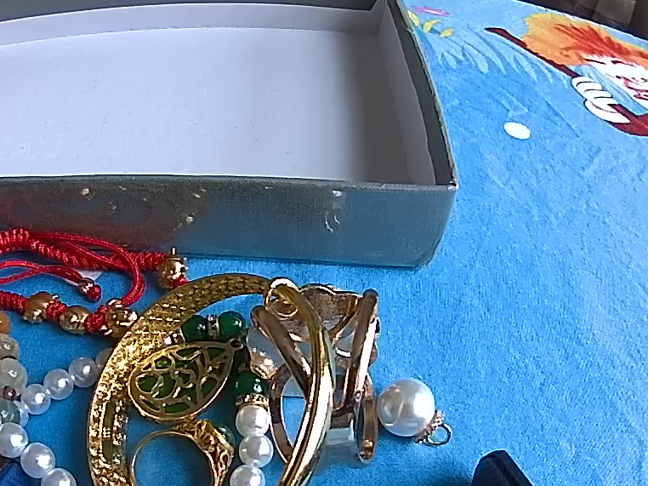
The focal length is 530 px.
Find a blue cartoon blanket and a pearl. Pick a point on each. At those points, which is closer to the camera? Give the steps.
Blue cartoon blanket: pixel (634, 310), depth ≈ 14.1 cm
Pearl: pixel (408, 402), depth ≈ 11.4 cm
Depths: 11.4 < 14.1
Closer to the camera: pearl
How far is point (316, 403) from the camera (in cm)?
8.8
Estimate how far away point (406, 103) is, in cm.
18.1
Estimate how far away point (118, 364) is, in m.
0.118
